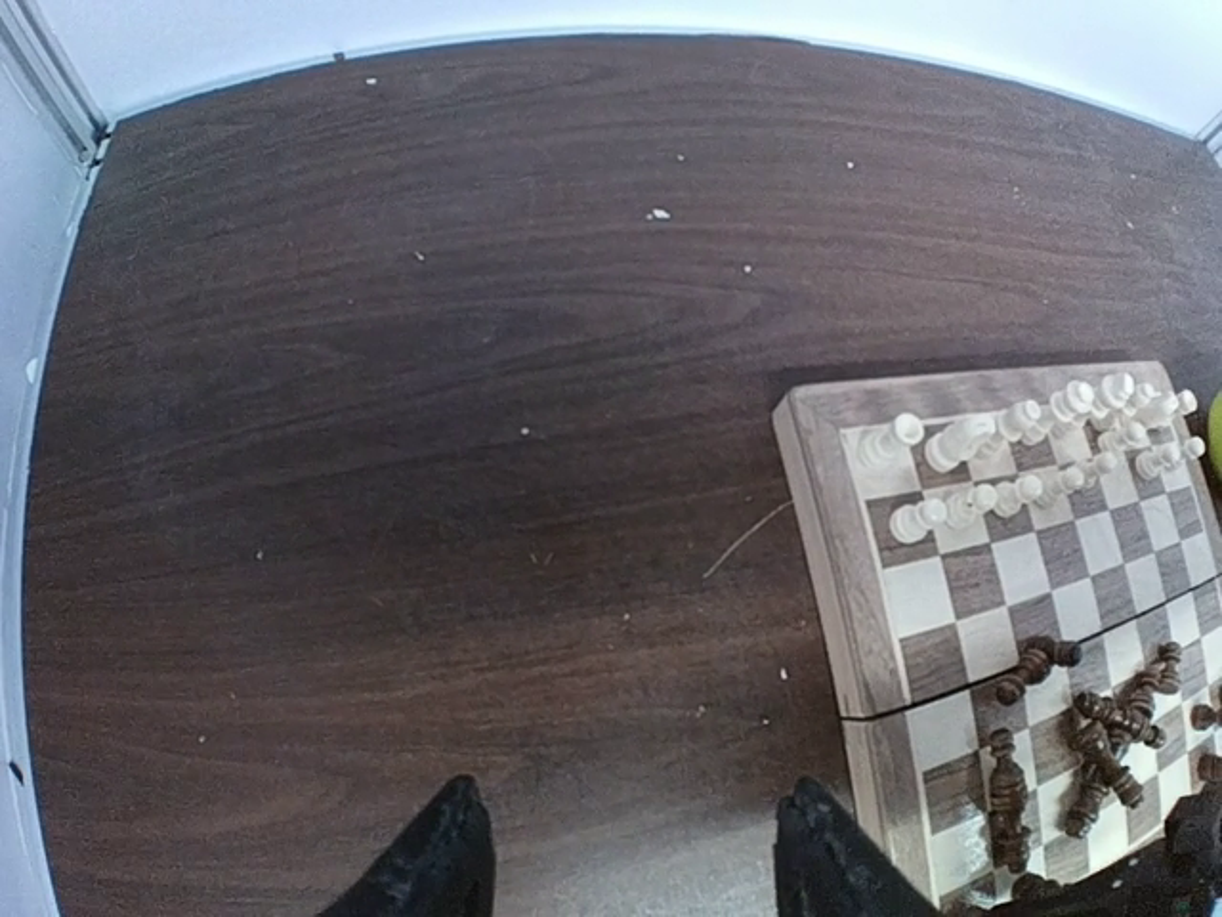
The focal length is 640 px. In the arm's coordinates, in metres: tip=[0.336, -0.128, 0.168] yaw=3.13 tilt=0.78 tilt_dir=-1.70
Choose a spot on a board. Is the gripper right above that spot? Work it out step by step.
Board: pixel (930, 616)
Going straight down, the gripper lands at: (590, 744)
Offset right in the picture ≈ 0.140 m
Offset up in the picture ≈ 0.048 m
Picture right, in the arm's axes = (cos(yaw), sin(yaw)) = (cos(3.13), sin(3.13)) = (-1.000, 0.012)
Picture up, in the arm's axes = (-sin(yaw), cos(yaw)) = (-0.012, -1.000)
Move = offset right × picture right + offset up × picture up = 0.140 × (-1.000, 0.012) + 0.048 × (-0.012, -1.000) = (-0.141, -0.046) m
Goal = tip + move = (0.336, -0.128) + (-0.141, -0.046) = (0.195, -0.174) m
Length of the move = √((-0.141)² + (-0.046)²) = 0.148 m
Lined up (within 0.02 m)? 0.148 ≥ 0.02, so no
